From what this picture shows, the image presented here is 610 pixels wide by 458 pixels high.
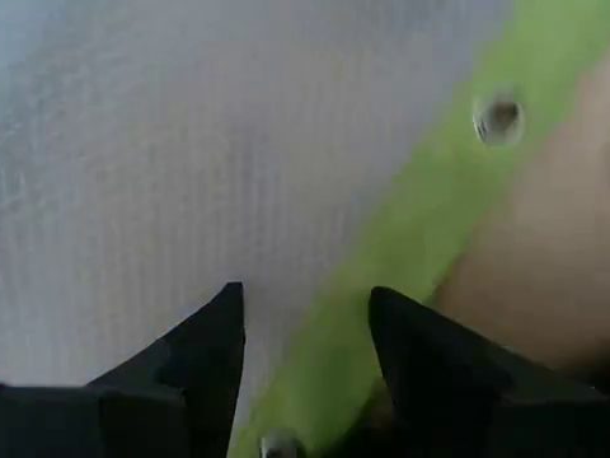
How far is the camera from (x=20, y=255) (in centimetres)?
11.0

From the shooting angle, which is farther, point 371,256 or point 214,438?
point 371,256

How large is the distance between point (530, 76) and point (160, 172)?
0.102 m

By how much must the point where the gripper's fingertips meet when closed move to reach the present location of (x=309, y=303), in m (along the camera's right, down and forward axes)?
(0.000, 0.002, 0.007)

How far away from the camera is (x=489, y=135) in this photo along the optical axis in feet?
0.378

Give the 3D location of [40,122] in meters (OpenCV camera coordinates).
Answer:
(-0.072, -0.029, 0.106)

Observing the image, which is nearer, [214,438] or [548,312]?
[214,438]

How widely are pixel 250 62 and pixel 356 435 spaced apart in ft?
0.356

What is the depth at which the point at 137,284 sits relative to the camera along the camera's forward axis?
11.3 cm

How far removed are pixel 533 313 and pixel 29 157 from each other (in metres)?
0.146

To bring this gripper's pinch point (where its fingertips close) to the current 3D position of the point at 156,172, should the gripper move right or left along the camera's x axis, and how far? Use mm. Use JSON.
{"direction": "left", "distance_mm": 42}

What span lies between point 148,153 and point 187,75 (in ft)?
0.077

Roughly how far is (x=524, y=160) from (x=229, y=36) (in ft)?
0.283

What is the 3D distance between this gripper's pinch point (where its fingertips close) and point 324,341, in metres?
0.016

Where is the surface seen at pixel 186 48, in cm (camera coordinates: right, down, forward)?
(-3.2, -4.8, 10.8)

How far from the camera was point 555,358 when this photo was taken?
122mm

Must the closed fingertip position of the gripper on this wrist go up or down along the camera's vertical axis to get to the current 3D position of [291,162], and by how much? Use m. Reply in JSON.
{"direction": "up", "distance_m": 0.037}

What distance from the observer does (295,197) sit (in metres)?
0.114

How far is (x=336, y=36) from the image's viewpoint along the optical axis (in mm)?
110

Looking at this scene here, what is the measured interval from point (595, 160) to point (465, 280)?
47 mm

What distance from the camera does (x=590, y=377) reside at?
0.401 feet

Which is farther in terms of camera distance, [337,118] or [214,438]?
[337,118]

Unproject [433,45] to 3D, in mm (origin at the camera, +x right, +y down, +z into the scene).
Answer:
(34, -48, 112)

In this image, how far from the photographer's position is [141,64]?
0.351ft

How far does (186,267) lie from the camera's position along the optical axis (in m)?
0.114
